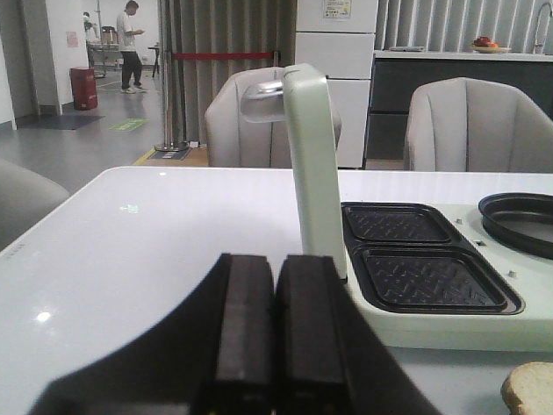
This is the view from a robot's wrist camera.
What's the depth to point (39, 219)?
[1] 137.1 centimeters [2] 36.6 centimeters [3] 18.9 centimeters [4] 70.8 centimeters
[4]
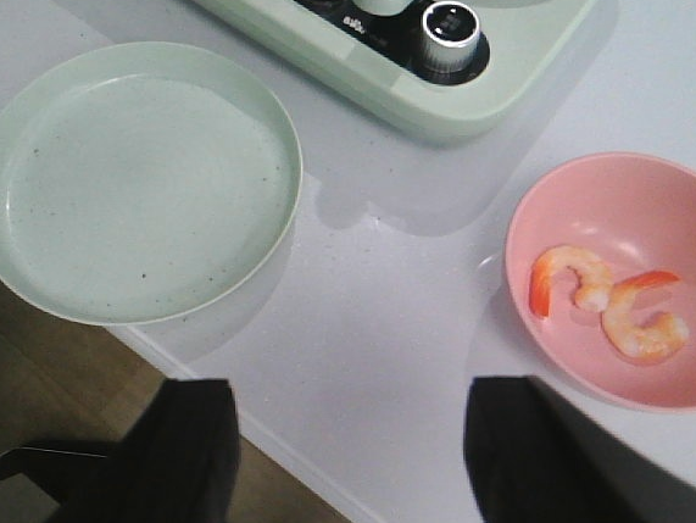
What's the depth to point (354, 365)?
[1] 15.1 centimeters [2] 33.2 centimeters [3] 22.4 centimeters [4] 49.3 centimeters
[2]
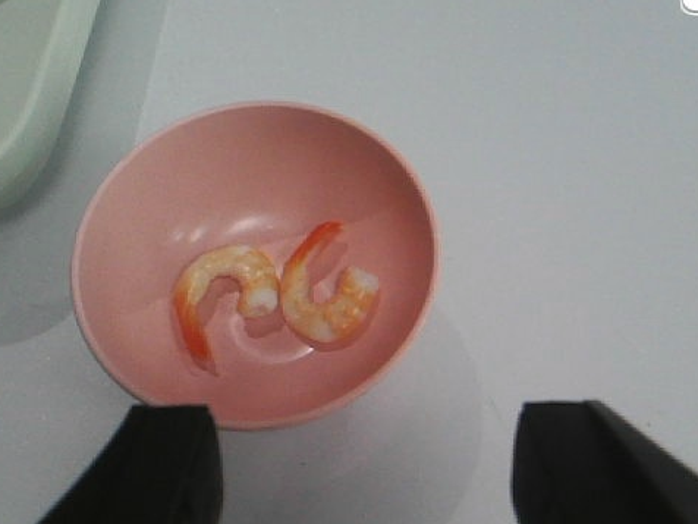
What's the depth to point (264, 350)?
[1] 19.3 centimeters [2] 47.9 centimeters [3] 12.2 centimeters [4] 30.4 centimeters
[4]
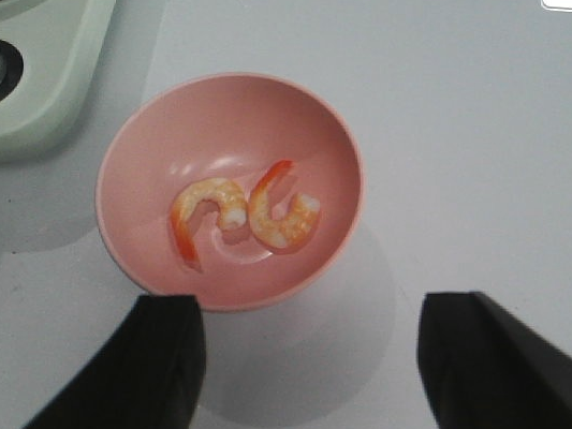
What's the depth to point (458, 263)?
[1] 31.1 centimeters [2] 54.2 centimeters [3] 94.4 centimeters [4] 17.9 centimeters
[1]
